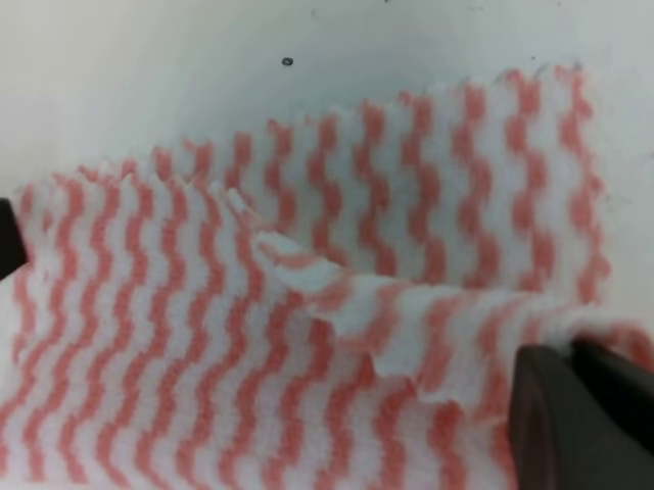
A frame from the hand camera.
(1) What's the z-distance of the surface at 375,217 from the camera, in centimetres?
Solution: 18.9 cm
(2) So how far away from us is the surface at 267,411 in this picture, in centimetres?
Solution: 16.0 cm
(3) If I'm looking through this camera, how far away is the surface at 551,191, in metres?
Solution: 0.174 m
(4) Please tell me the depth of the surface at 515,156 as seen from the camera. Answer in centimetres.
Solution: 17.8 cm
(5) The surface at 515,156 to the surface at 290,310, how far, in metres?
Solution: 0.078 m
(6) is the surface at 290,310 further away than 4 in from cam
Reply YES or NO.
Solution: YES
